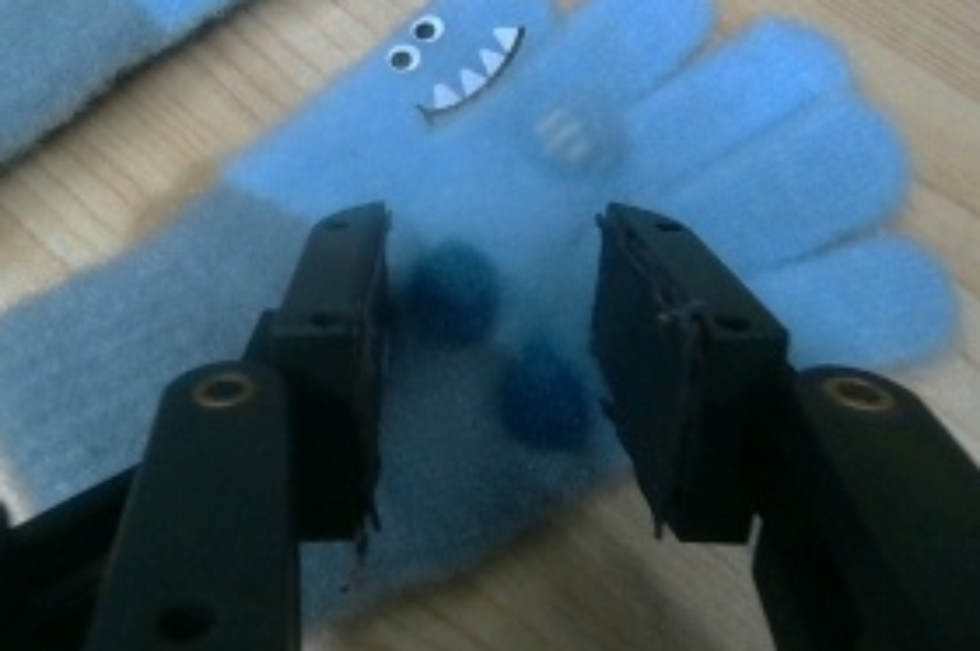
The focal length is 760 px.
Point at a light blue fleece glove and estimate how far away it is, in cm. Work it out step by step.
Location: (516, 117)
Edge pixels: (343, 73), (544, 513)
Span in the image = √((544 - 343)² + (513 - 73)²) = 484 px
Real span ≈ 7.4 cm
Depth = focal length × real span / span in the image = 760 × 7.4 / 484 = 11.6 cm
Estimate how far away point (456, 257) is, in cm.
9.8
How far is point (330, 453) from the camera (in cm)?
7.3
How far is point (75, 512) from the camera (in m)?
0.061
